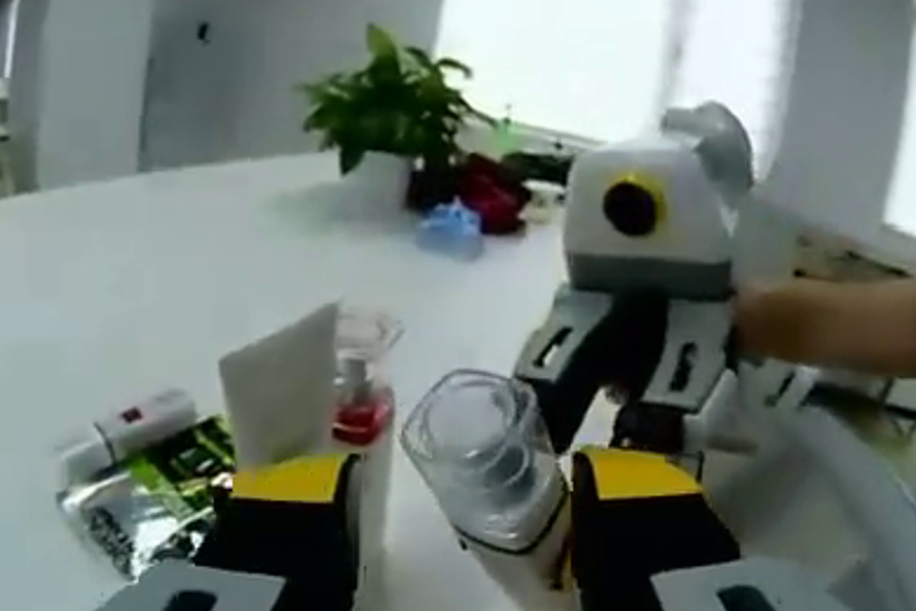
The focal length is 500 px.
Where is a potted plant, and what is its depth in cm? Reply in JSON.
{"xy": [393, 116], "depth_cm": 89.8}
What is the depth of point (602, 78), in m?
2.086
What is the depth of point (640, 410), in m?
0.156
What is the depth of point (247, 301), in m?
0.554
